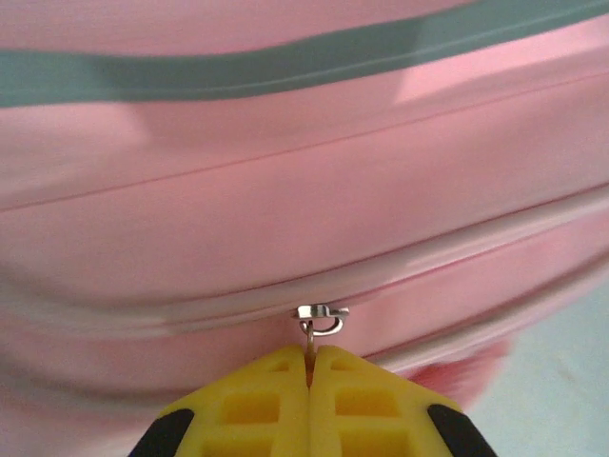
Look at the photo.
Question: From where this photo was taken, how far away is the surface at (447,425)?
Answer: The depth is 59 millimeters.

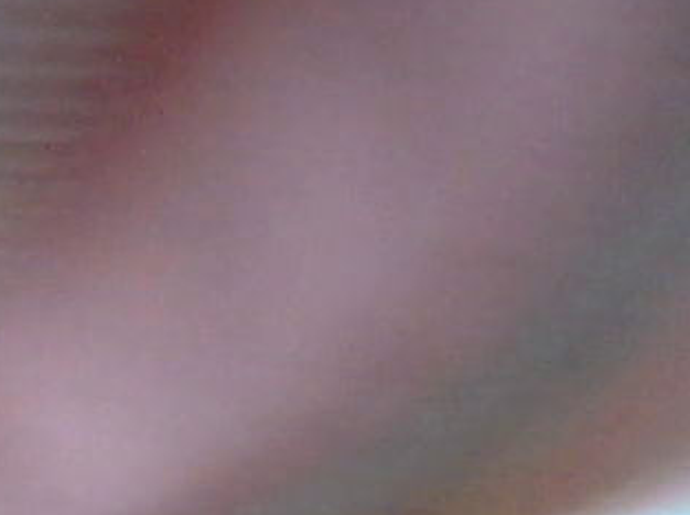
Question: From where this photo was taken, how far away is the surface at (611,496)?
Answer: The depth is 134 millimeters.

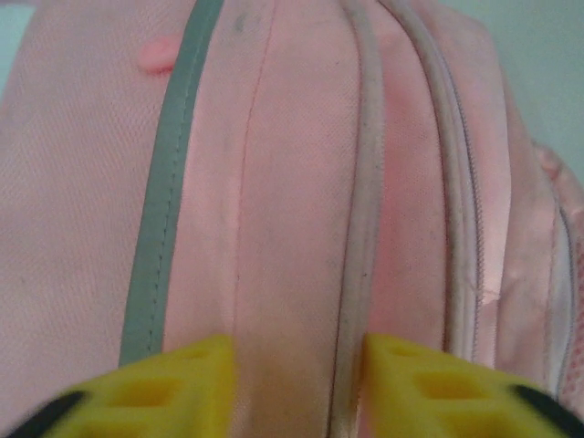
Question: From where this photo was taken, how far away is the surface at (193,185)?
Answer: The depth is 110 millimeters.

